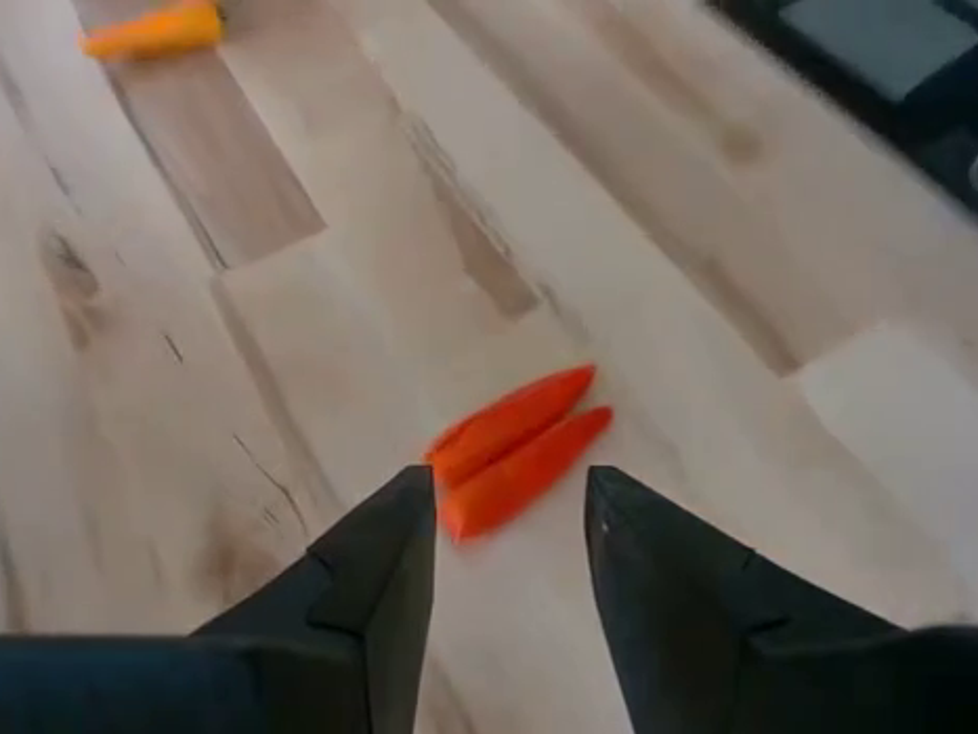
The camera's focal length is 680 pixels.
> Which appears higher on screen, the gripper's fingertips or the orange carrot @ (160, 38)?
The orange carrot @ (160, 38).
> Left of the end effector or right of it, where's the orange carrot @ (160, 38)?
left
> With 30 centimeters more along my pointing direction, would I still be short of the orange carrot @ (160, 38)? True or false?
False.
